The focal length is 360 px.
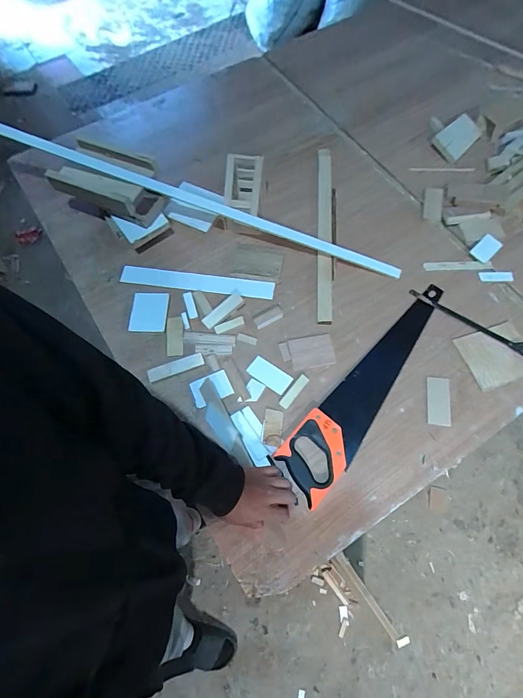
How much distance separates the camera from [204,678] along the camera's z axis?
42.86 inches

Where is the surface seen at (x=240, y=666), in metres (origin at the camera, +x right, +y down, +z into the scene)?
(-0.067, 1.040, 1.105)

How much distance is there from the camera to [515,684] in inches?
41.45

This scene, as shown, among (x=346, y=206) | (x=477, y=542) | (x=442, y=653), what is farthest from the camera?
(x=477, y=542)

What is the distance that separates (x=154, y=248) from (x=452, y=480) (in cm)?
129.9

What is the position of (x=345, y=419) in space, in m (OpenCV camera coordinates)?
(0.162, 0.137, 0.679)

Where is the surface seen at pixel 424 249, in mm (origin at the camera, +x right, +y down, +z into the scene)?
(378, -226, 844)

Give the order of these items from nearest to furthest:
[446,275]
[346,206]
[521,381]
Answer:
[521,381]
[446,275]
[346,206]

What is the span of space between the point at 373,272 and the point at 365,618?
112.5cm

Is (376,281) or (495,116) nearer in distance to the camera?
(376,281)

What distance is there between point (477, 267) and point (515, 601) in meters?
1.16

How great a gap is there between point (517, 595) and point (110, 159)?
5.855 ft

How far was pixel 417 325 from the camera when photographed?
751 mm

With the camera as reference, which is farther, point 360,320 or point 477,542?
point 477,542

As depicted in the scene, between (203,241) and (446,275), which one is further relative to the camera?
(203,241)

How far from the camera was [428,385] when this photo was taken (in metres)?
0.70

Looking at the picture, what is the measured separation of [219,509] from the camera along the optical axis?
53.4cm

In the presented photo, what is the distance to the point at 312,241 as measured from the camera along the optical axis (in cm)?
81.6

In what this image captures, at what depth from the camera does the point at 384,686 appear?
3.482 ft

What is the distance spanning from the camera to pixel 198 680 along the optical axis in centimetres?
108.6

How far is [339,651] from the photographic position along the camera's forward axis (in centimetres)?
110.6

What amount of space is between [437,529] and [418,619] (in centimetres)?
30.1

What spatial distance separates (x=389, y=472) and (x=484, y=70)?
1158 millimetres
